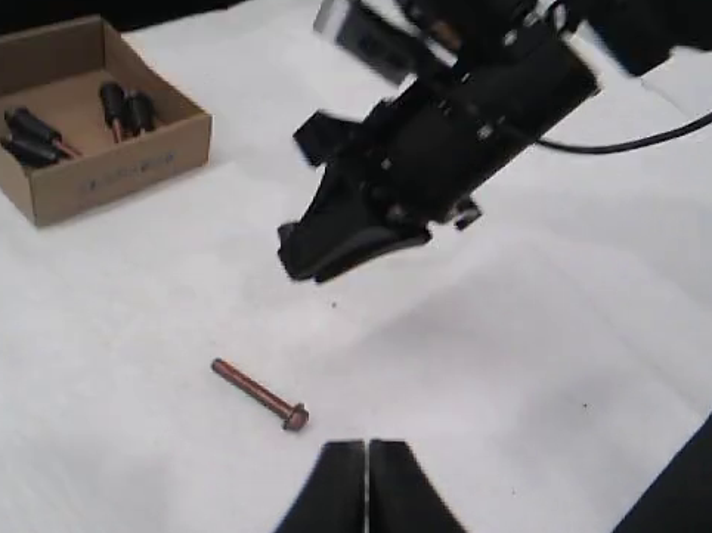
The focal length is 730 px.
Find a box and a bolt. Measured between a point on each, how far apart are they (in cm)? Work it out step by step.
Box: pixel (107, 177), depth ≈ 53.5 cm
Bolt: pixel (257, 393), depth ≈ 47.2 cm
Gap in the image plane ≈ 19.1 cm
Depth gap = 53.5 - 47.2 = 6.3 cm
Straight-line distance = √(gap in the image plane² + depth gap²) = √(19.1² + 6.3²) = 20.1 cm
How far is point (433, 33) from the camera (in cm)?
34.2
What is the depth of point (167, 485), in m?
0.429
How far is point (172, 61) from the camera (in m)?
0.677
